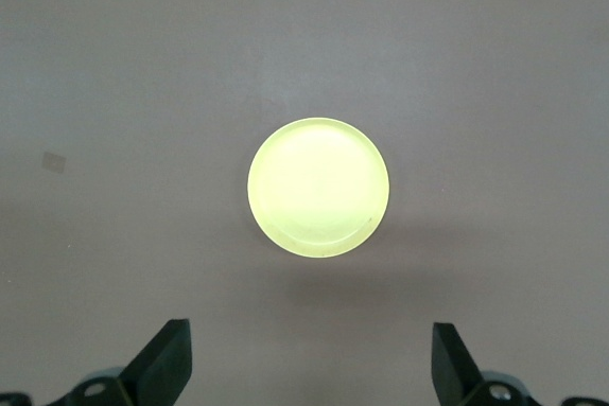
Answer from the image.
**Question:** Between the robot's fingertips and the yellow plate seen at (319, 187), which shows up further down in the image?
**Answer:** The robot's fingertips

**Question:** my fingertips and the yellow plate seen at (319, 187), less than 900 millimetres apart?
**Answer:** Yes

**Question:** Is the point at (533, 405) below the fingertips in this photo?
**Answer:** Yes

